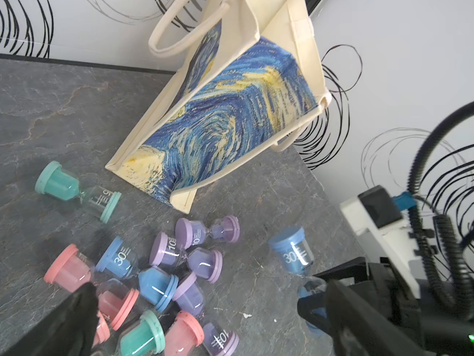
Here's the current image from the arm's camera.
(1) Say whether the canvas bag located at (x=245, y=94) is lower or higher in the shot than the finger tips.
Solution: higher
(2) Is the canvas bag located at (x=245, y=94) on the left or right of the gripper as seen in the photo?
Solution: right
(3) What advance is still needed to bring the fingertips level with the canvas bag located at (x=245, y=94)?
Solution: 253 millimetres
